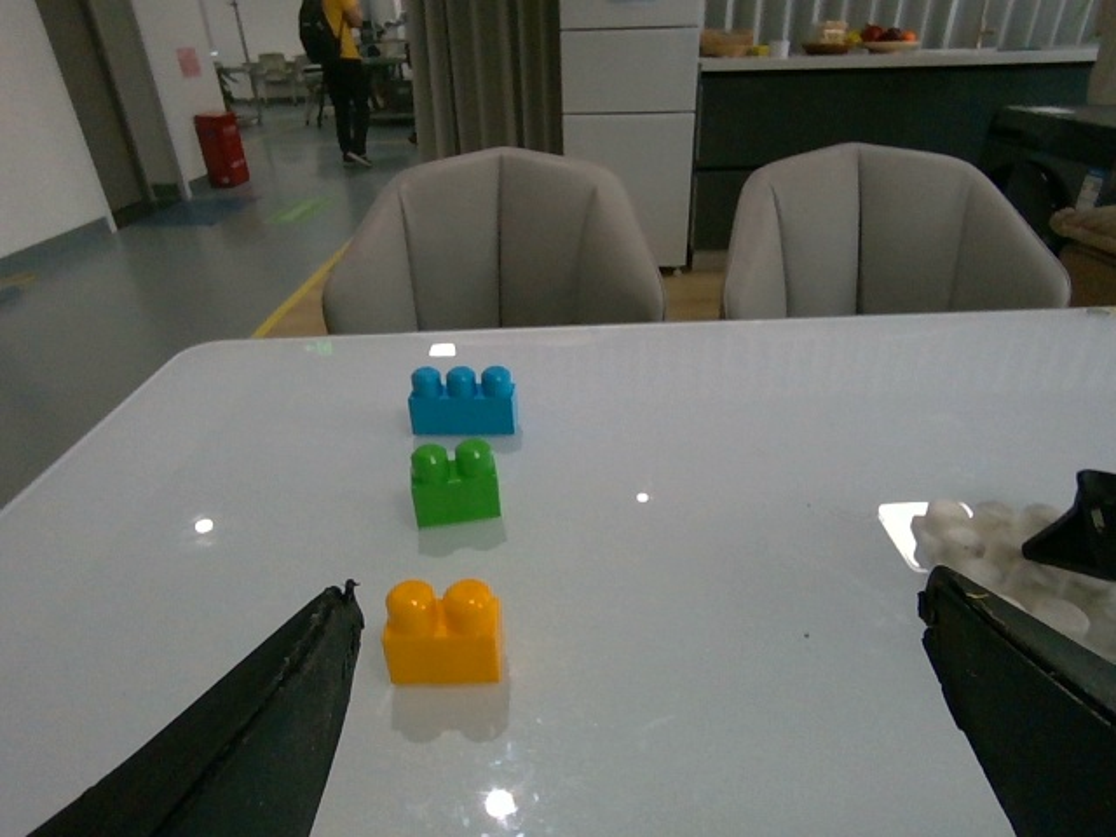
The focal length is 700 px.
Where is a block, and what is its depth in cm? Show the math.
Pixel: (443, 640)
Opposite edges: (382, 632), (501, 632)
Size in the image = 501 - 382 = 119 px
Physical size ≈ 6.5 cm
Distance from the camera = focal length × physical size / size in the image = 700 × 6.5 / 119 = 38.2 cm
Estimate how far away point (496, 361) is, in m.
0.798
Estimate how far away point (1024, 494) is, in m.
0.531
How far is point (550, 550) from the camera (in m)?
0.501
